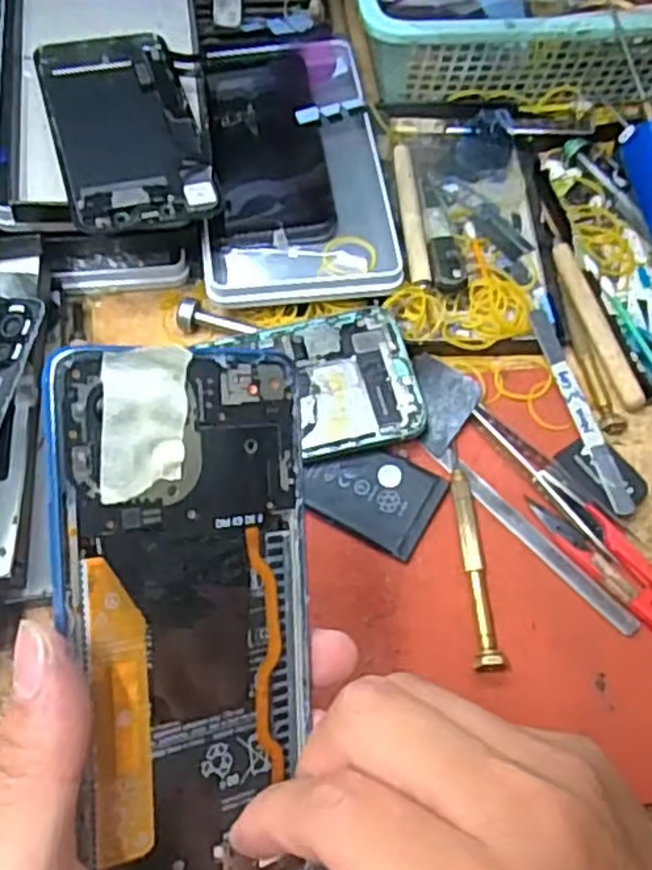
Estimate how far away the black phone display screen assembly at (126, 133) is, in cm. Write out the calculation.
Edge pixels: (107, 38), (150, 230)
Real size across the line of sight ≈ 10.1 cm
Size in the image = √((150 − 107)² + (230 − 38)²) = 197 px
Focal length ≈ 790 px
Distance = focal length × real size / size in the image = 790 × 10.1 / 197 = 40.5 cm
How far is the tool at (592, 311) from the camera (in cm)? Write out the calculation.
Edge pixels: (552, 241), (637, 410)
Real size across the line of sight ≈ 10.0 cm
Size in the image = √((637 − 552)² + (410 − 241)²) = 189 px
Distance = focal length × real size / size in the image = 790 × 10.0 / 189 = 41.8 cm
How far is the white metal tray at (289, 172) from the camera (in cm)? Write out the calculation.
Edge pixels: (306, 40), (305, 303)
Real size across the line of sight ≈ 14.7 cm
Size in the image = √((306 − 305)² + (303 − 40)²) = 263 px
Distance = focal length × real size / size in the image = 790 × 14.7 / 263 = 44.2 cm
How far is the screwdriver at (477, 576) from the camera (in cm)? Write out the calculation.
Edge pixels: (455, 450), (486, 672)
Real size across the line of sight ≈ 9.9 cm
Size in the image = √((486 − 455)² + (672 − 450)²) = 224 px
Distance = focal length × real size / size in the image = 790 × 9.9 / 224 = 34.9 cm
